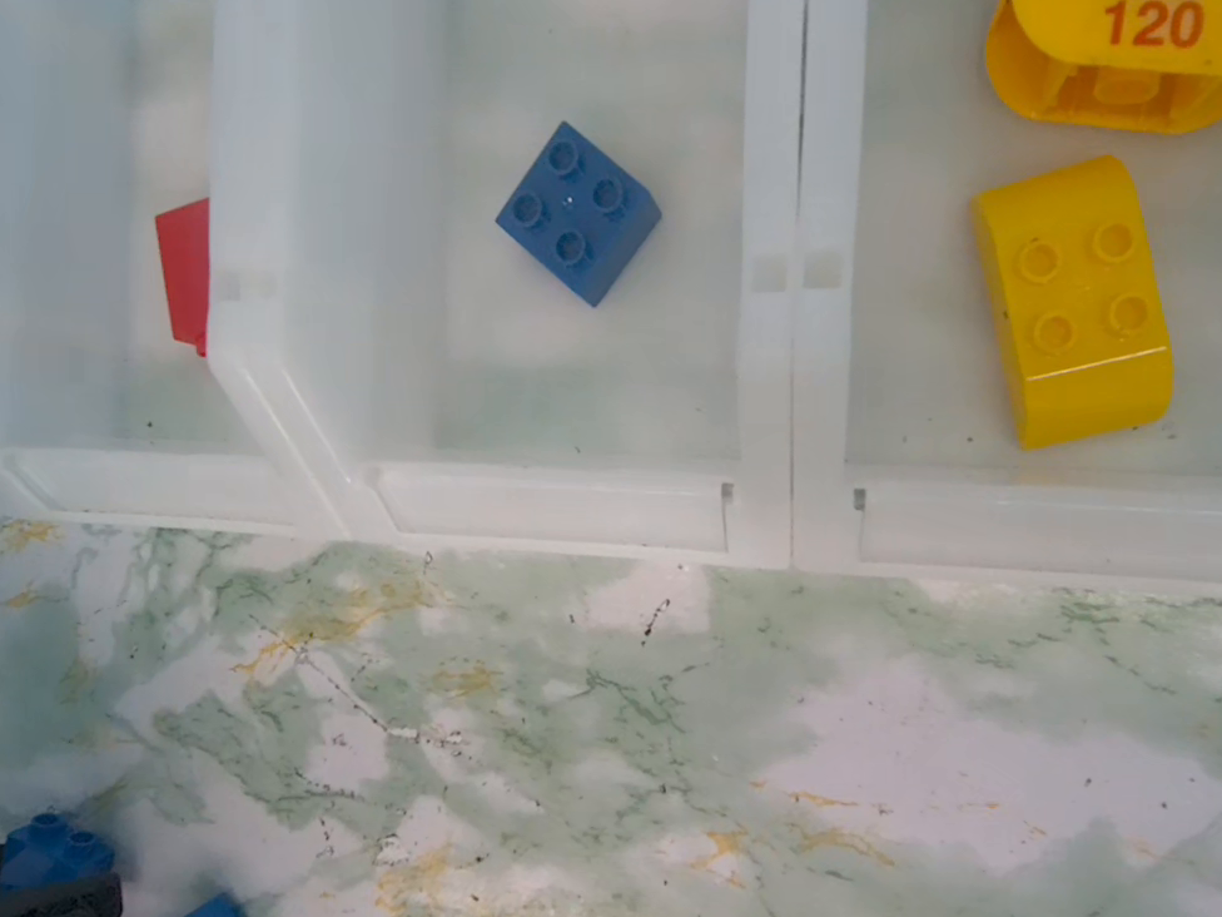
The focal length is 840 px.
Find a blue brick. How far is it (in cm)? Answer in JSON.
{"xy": [579, 212], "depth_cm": 22.9}
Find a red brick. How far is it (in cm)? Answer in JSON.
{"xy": [184, 272], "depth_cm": 26.6}
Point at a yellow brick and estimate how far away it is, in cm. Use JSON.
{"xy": [1073, 303], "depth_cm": 19.8}
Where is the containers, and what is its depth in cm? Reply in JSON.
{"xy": [775, 172], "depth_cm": 15.9}
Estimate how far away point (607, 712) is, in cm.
25.2
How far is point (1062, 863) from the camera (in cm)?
22.0
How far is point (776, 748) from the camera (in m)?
0.24
